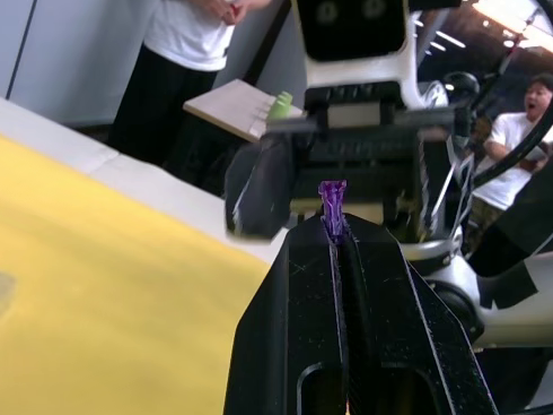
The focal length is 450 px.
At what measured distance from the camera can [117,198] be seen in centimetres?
53.4

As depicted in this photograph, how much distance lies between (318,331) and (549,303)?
12.69 inches

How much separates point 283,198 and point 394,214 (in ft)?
0.131

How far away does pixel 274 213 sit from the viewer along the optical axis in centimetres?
14.2

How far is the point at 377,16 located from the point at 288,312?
0.132 metres

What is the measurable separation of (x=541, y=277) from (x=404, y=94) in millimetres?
239

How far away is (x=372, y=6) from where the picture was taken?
0.157 metres

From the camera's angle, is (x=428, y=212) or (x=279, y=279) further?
(x=428, y=212)

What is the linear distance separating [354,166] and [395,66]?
42 millimetres

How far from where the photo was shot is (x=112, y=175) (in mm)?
633

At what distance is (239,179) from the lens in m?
0.140

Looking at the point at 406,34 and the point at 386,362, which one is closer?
the point at 386,362

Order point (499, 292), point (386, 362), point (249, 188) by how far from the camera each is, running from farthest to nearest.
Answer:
point (499, 292), point (249, 188), point (386, 362)

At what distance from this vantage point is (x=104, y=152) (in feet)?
2.192

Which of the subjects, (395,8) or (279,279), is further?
(395,8)

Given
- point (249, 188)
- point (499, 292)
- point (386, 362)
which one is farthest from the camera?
point (499, 292)

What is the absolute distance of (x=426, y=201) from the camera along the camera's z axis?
5.77 inches

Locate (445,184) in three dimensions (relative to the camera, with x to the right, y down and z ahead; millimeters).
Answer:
(57, -8, 149)

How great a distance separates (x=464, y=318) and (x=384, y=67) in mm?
212

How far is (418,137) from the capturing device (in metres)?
0.156

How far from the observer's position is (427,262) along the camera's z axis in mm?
304

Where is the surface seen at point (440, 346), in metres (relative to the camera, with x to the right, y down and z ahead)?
(0.023, 0.019, 0.062)

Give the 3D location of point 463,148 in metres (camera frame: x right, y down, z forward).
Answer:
(0.070, -0.022, 0.164)
